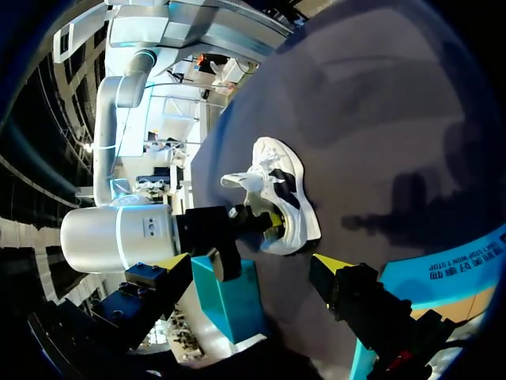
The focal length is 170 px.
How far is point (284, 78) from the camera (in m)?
0.388
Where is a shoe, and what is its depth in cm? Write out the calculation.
Location: (273, 182)
Edge pixels: (252, 158), (304, 244)
Span in the image = √((304 − 252)² + (244 − 158)²) = 100 px
Real span ≈ 21.0 cm
Distance = focal length × real span / span in the image = 170 × 21.0 / 100 = 35.7 cm
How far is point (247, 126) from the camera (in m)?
0.544
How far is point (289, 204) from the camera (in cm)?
31.5
